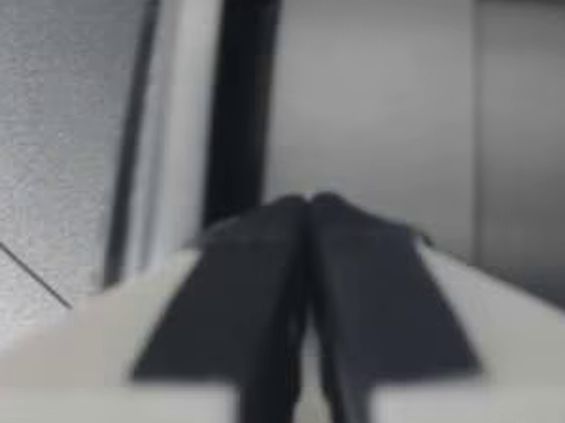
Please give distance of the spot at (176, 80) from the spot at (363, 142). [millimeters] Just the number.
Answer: 30
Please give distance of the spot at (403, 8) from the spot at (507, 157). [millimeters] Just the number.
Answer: 32
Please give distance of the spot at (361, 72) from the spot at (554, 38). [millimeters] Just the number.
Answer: 34
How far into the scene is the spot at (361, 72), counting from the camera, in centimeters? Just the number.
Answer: 18.9
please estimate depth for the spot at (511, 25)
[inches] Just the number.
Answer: 7.8
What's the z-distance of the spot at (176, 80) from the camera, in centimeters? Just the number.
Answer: 17.3
